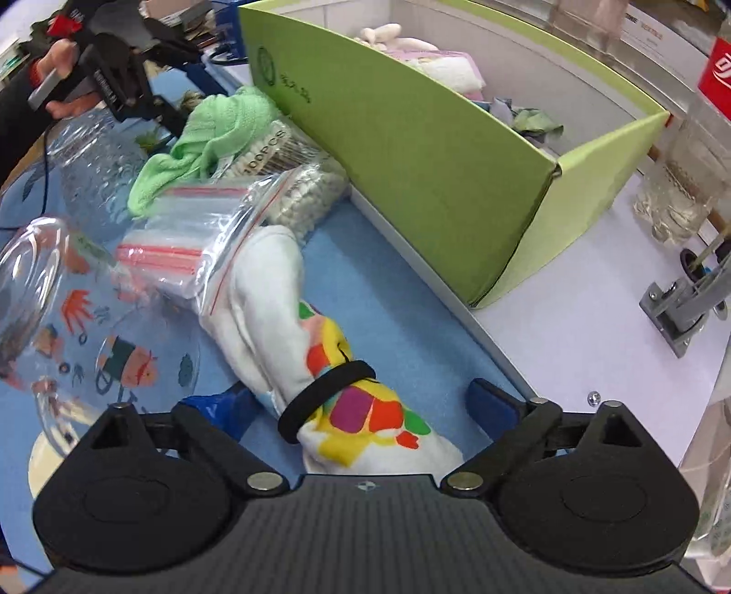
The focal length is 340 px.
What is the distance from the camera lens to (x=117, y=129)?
0.575 feet

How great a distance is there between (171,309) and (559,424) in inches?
6.75

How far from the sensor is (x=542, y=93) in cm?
19.0

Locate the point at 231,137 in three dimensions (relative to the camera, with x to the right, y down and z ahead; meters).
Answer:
(-0.085, -0.102, 0.186)

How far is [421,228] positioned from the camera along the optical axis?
0.15m

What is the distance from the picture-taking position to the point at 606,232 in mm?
182

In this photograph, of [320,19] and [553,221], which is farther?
[320,19]

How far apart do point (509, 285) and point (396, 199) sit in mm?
67

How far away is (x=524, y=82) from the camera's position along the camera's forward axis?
0.645 feet

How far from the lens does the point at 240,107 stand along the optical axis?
0.18 metres

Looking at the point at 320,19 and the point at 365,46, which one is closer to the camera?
the point at 365,46

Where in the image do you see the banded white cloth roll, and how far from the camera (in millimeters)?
[320, 357], 117 millimeters

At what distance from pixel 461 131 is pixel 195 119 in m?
0.18

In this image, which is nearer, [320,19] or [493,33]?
[493,33]

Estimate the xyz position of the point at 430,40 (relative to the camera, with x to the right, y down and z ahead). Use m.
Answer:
(0.058, -0.235, 0.241)

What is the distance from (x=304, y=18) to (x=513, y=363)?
310mm

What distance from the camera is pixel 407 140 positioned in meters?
0.12

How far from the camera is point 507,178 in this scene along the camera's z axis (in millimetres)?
91
